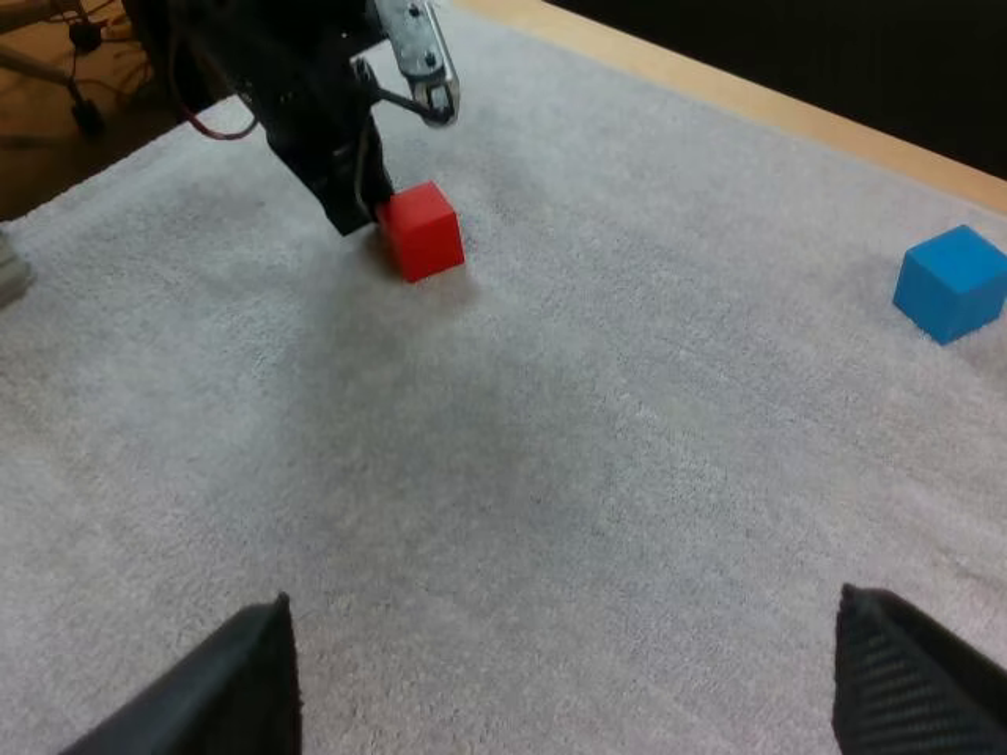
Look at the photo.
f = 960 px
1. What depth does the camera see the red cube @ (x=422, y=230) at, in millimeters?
574 mm
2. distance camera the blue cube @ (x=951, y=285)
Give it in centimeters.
49.4 cm
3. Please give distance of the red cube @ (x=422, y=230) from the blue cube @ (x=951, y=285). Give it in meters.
0.293 m
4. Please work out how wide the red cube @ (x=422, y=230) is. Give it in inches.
1.8 in
